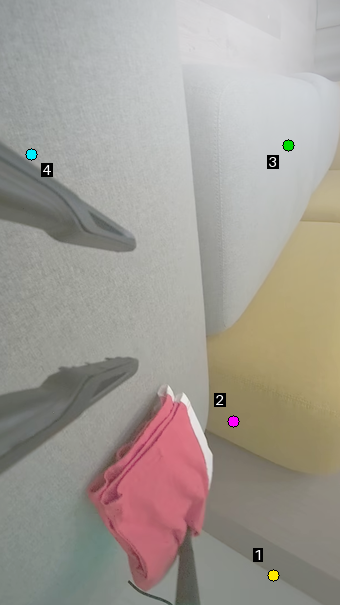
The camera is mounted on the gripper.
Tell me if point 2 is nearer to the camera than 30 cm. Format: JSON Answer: {"result": false}
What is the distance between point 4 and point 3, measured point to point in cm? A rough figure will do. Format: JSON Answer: {"result_cm": 81}
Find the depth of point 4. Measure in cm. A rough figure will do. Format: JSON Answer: {"result_cm": 15}
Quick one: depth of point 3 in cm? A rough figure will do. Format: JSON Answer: {"result_cm": 76}
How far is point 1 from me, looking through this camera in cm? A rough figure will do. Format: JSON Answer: {"result_cm": 72}
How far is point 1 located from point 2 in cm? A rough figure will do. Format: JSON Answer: {"result_cm": 44}
